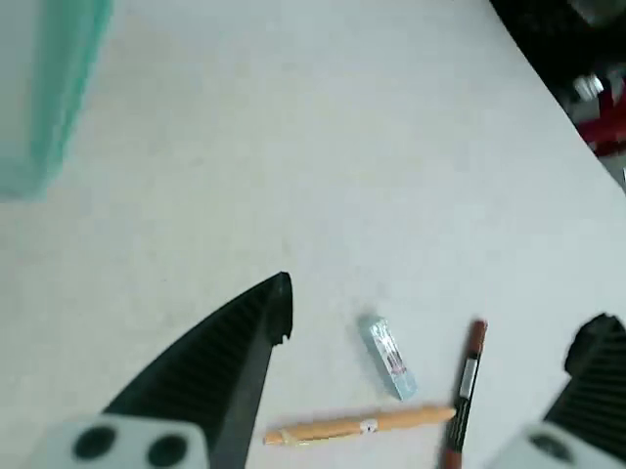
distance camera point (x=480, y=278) 35.7 cm.
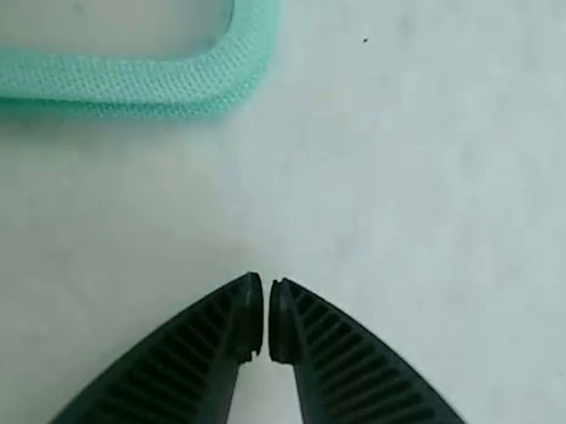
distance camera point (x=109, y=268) 16.4 cm.
